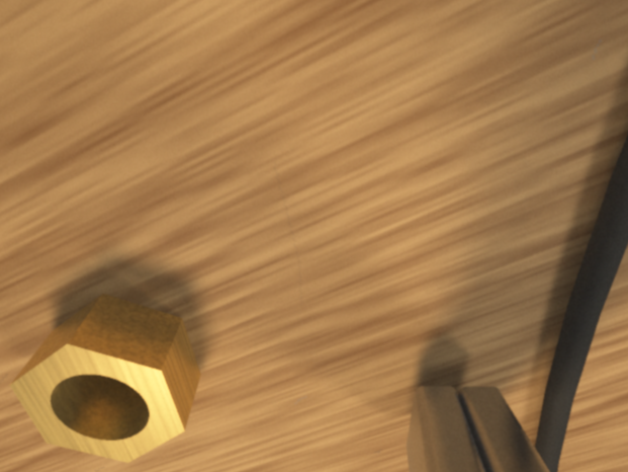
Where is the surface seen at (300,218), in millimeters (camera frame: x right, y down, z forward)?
(-2, -3, 72)

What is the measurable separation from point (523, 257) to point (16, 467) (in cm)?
12.3

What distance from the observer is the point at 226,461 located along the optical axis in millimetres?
102

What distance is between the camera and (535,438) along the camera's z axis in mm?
99

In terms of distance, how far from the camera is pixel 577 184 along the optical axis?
0.228 feet

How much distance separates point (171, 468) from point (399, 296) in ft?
0.23

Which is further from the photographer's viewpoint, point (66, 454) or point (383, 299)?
point (66, 454)

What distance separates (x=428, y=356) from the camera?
87 millimetres

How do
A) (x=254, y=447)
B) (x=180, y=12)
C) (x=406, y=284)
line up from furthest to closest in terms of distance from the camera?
(x=254, y=447)
(x=406, y=284)
(x=180, y=12)

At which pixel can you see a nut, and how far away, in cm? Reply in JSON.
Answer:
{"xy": [105, 402], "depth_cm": 8.4}

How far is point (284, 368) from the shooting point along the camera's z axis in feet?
0.29

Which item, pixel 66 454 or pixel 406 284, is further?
pixel 66 454

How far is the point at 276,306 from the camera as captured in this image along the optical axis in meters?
0.08

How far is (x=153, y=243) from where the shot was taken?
7.4 centimetres

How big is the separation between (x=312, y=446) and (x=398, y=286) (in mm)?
48

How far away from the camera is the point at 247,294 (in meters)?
0.08

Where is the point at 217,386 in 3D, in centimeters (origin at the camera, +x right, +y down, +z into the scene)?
(-2.0, 3.2, 9.0)
